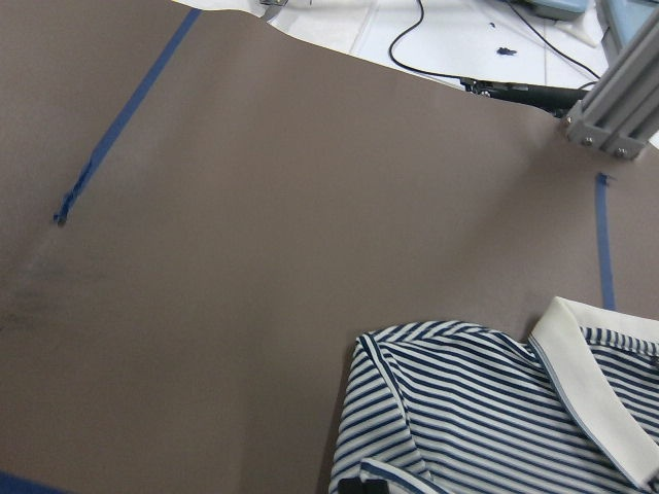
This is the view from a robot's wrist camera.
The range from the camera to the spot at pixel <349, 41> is 0.635 m.
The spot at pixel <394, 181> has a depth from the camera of 0.389 m.
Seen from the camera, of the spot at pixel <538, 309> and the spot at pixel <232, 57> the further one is the spot at pixel <232, 57>.
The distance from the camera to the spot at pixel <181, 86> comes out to 0.403 m.
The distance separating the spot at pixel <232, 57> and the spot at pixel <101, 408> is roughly 0.311 m.
